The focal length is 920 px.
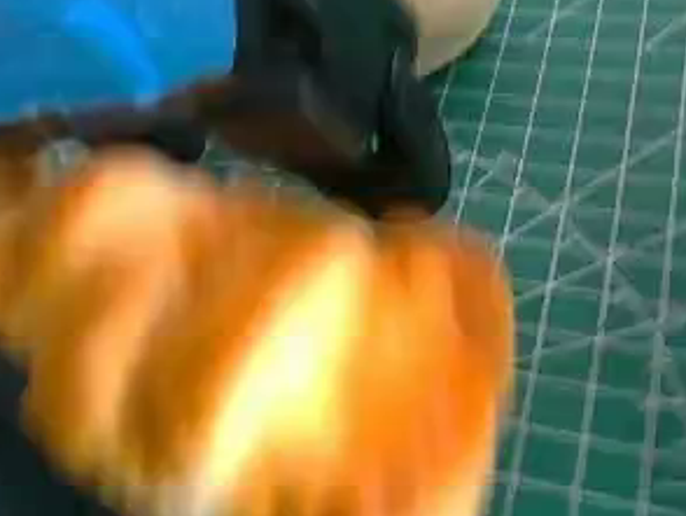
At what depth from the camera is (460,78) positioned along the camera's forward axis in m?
0.209

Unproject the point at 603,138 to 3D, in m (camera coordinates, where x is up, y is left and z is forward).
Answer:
(0.024, -0.052, 0.193)

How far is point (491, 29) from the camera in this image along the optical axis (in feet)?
0.711

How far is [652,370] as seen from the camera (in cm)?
16.0

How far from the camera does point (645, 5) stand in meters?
0.216

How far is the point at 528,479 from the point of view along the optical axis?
0.505 feet

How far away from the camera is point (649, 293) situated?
0.169 metres

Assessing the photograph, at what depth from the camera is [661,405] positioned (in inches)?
6.20

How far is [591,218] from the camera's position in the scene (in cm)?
18.0

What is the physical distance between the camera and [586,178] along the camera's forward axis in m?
0.186
